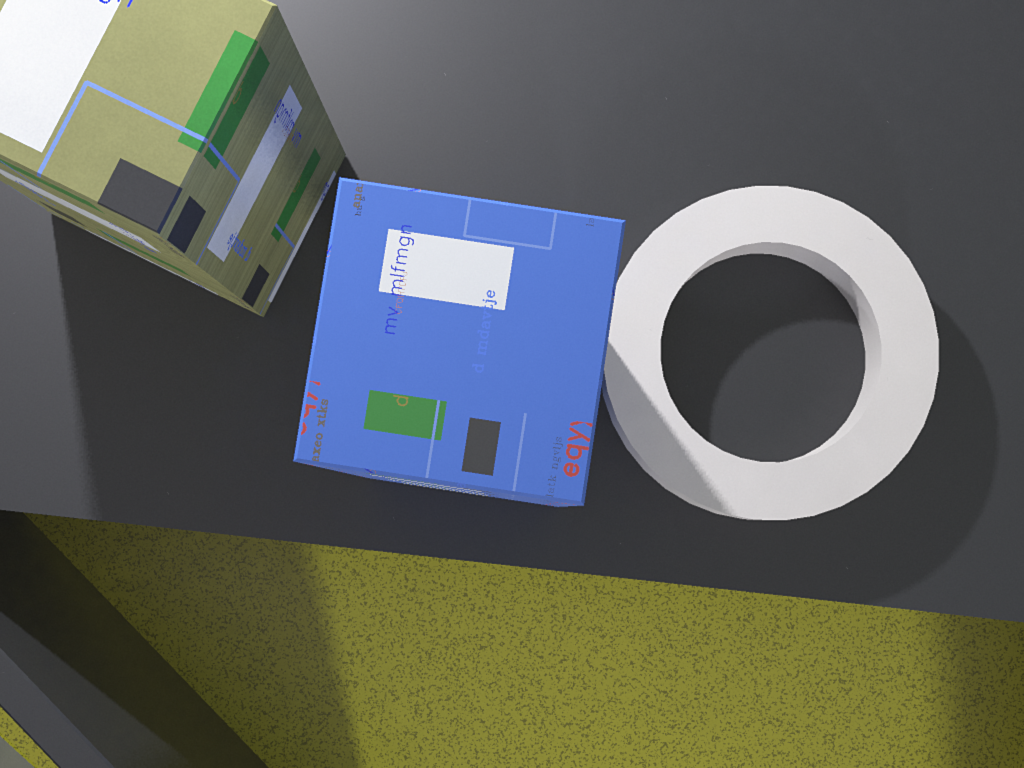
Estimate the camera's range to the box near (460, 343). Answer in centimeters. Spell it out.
Thirty-six centimetres

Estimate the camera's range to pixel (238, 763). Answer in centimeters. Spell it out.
Sixty-eight centimetres

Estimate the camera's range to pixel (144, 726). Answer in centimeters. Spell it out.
Sixty-one centimetres

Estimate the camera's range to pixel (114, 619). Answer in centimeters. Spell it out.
Seventy-one centimetres

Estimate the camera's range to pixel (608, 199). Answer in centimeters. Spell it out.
Fifty-six centimetres

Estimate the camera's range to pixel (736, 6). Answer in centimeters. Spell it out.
Fifty-seven centimetres

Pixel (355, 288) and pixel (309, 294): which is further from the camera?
Pixel (309, 294)

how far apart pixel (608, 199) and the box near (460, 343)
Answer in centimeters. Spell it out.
Twenty-one centimetres

